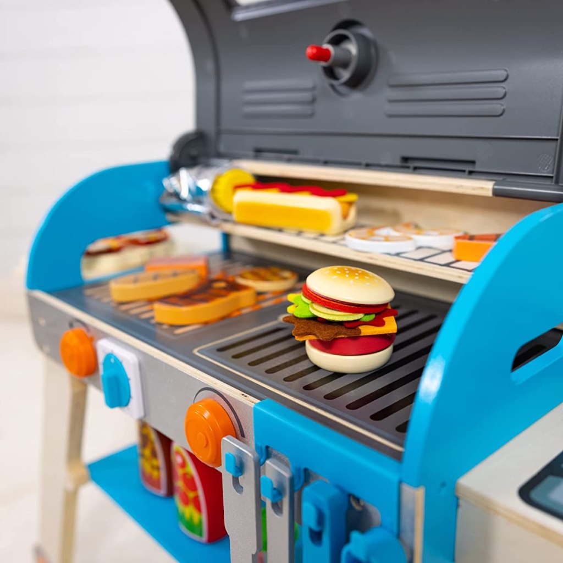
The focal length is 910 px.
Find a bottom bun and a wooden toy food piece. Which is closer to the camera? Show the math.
Bottom bun: pixel (348, 359), depth ≈ 59.9 cm
Wooden toy food piece: pixel (295, 207), depth ≈ 73.3 cm
Comparison: 59.9 < 73.3
Closer: bottom bun
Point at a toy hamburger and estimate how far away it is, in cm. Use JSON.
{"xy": [345, 319], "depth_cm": 60.1}
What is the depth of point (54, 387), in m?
0.83
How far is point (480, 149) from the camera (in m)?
0.66
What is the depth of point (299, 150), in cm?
79.3
